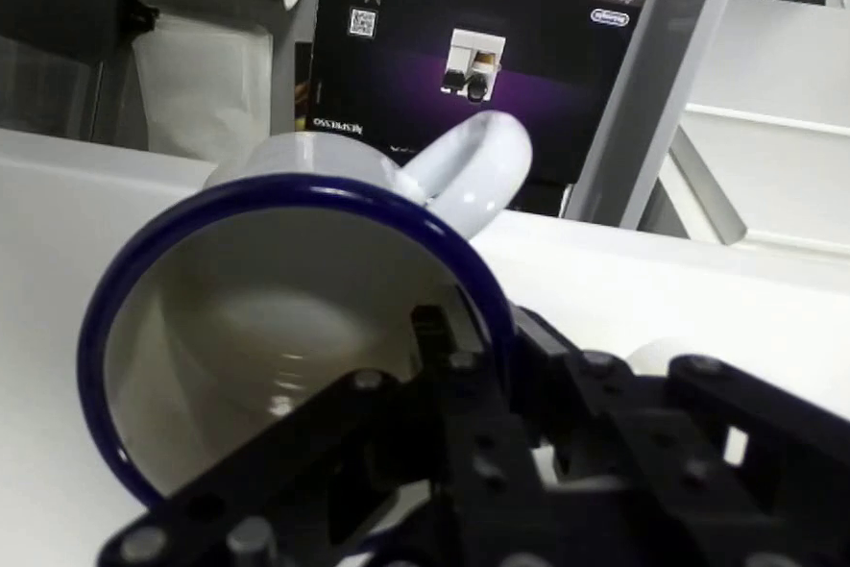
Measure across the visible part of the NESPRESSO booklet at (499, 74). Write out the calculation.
Real span ≈ 20.7 cm
Edge pixels: (314, 42), (608, 94)
Span in the image = sqrt((608 - 314)^2 + (94 - 42)^2) = 299 px
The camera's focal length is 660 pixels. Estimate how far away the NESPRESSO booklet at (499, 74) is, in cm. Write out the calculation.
Depth = focal length * real span / span in the image = 660 * 20.7 / 299 = 45.7 cm
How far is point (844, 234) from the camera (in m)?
0.361
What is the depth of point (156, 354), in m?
0.181
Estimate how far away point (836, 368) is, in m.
0.318
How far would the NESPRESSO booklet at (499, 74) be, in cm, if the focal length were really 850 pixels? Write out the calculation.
Depth = focal length * real span / span in the image = 850 * 20.7 / 299 = 58.8 cm
